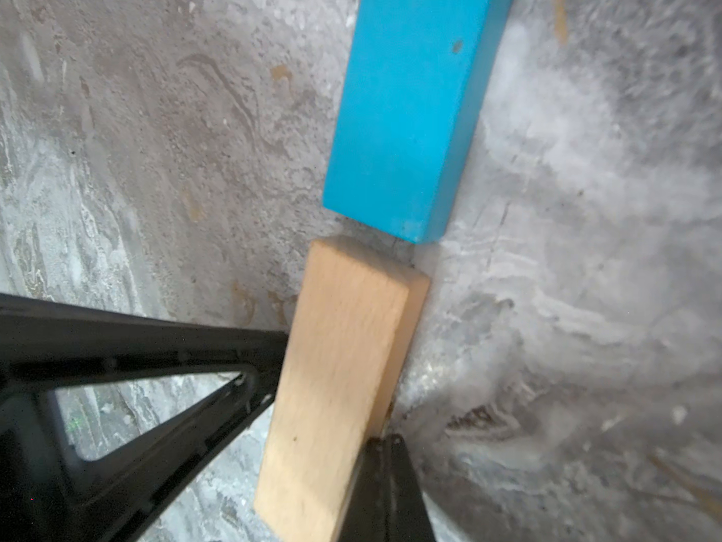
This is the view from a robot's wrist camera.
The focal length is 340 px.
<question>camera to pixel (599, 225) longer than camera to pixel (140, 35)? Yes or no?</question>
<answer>No</answer>
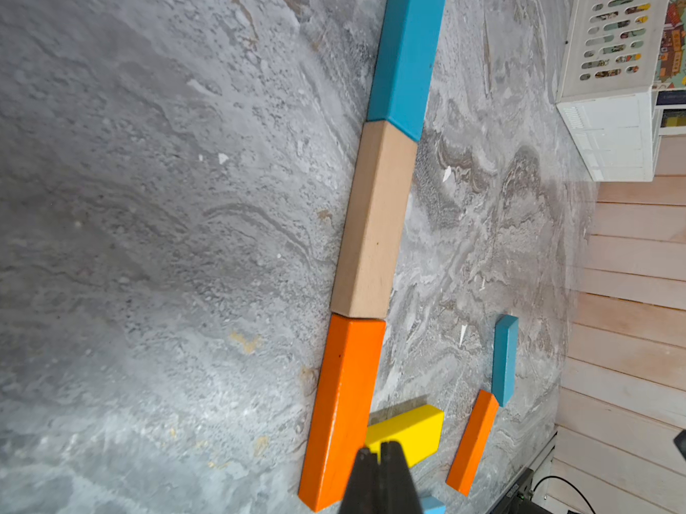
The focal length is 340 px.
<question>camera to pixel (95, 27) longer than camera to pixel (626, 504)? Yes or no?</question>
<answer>No</answer>
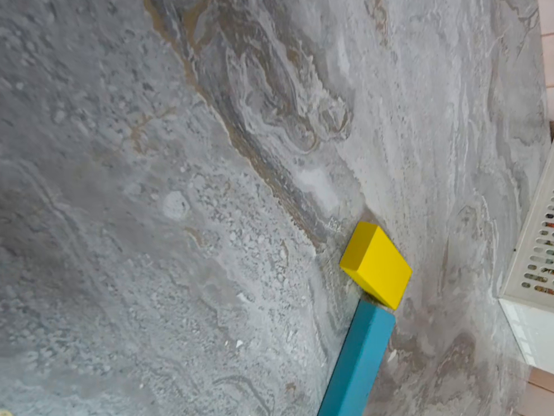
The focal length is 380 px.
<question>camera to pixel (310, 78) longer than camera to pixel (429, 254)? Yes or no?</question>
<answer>No</answer>
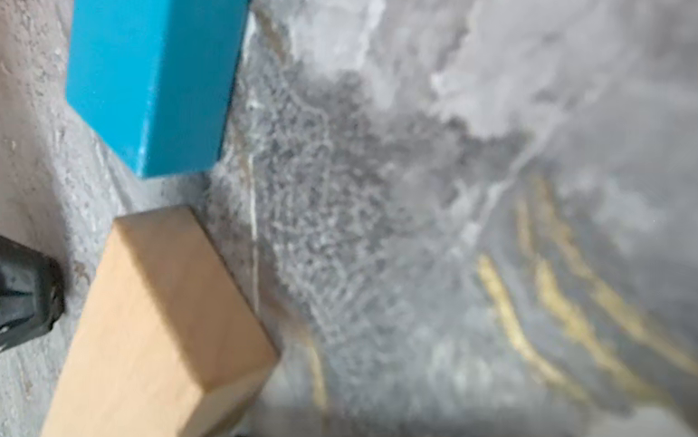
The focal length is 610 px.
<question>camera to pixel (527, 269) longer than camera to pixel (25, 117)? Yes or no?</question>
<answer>No</answer>
